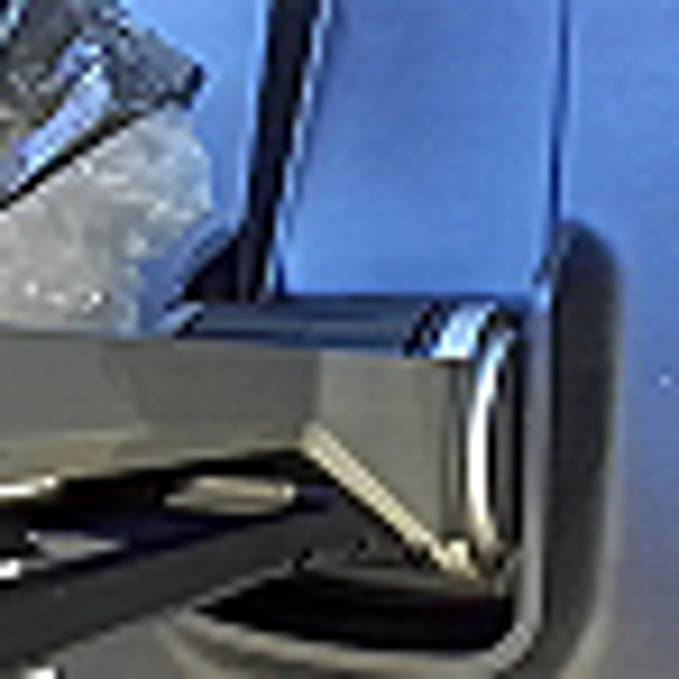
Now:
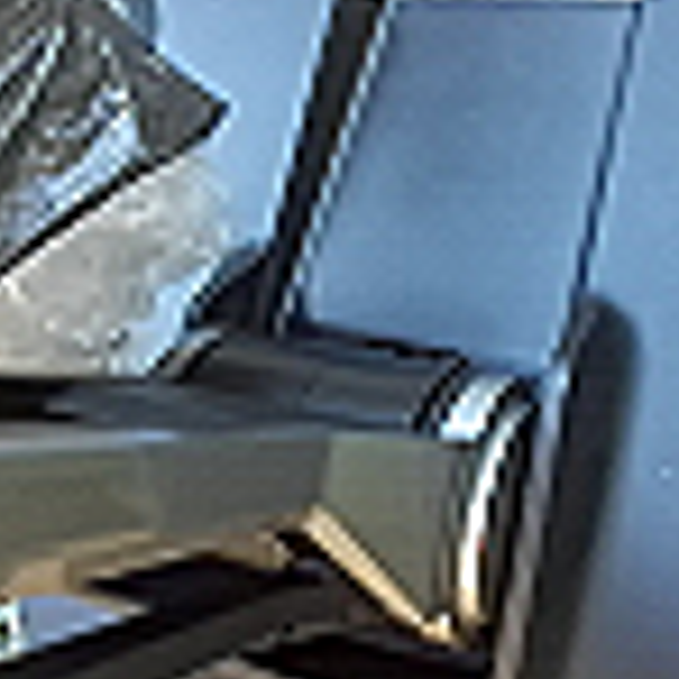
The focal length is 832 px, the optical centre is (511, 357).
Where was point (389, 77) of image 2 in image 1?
[339, 48]
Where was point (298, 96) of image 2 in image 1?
[251, 76]
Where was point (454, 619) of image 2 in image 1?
[471, 547]
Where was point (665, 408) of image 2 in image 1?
[650, 320]
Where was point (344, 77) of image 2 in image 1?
[294, 56]
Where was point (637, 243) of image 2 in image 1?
[602, 164]
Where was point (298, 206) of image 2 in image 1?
[265, 181]
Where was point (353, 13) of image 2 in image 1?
out of view
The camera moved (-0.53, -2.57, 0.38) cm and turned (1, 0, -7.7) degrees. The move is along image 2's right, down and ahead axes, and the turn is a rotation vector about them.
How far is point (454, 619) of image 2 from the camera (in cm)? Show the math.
Same point in image 1: (471, 547)
Lens distortion: small
Without the rotation = (471, 547) rotated by (-1, 0, 7.7) degrees = (445, 555)
Disparity in y = 555 - 619 = -64 px
Pixels from centre = 555 - 357 = 198 px
Depth = (focal length · move down - pixels from centre · move ahead) / disparity = (832 · (-2.57) - 198 · 0.38) / (-64) = (-2138.24 - 75.24) / (-64) = -2213.48 / (-64) = 34.6 cm
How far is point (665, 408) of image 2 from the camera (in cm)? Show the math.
Same point in image 1: (650, 320)
Lens distortion: small
Without the rotation = (650, 320) rotated by (-1, 0, 7.7) degrees = (653, 353)
Disparity in y = 353 - 408 = -55 px
Pixels from centre = 353 - 357 = -4 px
Depth = (focal length · move down - pixels from centre · move ahead) / disparity = (832 · (-2.57) - (-4) · 0.38) / (-55) = (-2138.24 - (-1.52)) / (-55) = -2136.72 / (-55) = 38.8 cm
